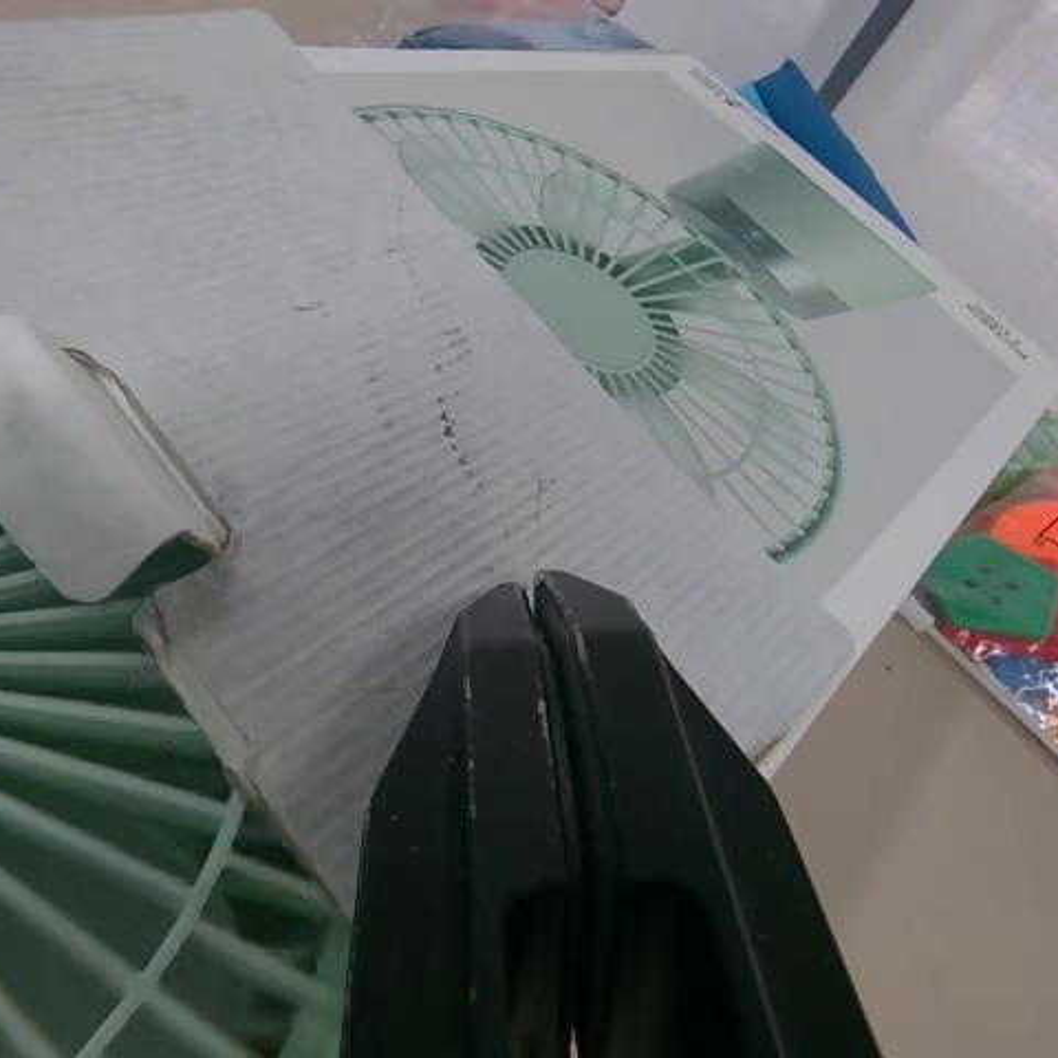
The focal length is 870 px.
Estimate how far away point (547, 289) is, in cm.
15.8
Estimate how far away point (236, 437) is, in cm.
10.8
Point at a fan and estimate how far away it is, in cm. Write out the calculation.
Pixel: (646, 303)
Opposite edges: (472, 114), (831, 496)
Apparent size = √((831 - 472)² + (496 - 114)²) = 524 px
True size ≈ 10.6 cm
Depth = focal length × true size / apparent size = 870 × 10.6 / 524 = 17.6 cm
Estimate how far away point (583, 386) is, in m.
0.140
